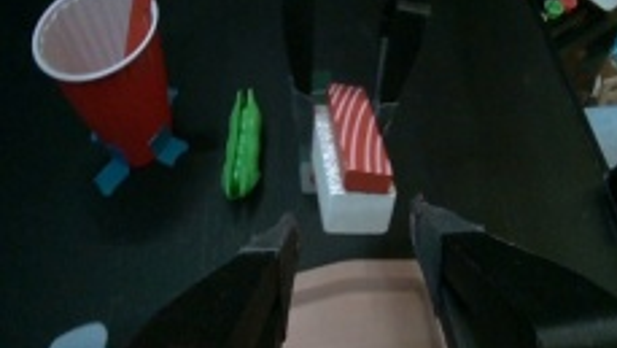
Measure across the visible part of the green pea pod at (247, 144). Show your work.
True size ≈ 3.1 cm
Opposite edges: (227, 144), (260, 144)
Size in pixels = 260 - 227 = 33 px
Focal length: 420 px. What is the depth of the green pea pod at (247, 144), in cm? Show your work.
Depth = focal length × true size / size in pixels = 420 × 3.1 / 33 = 39.5 cm
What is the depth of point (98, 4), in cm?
38.5
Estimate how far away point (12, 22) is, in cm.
50.6
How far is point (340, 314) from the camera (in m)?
0.355
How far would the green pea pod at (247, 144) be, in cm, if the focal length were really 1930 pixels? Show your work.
Depth = focal length × true size / size in pixels = 1930 × 3.1 / 33 = 181.3 cm
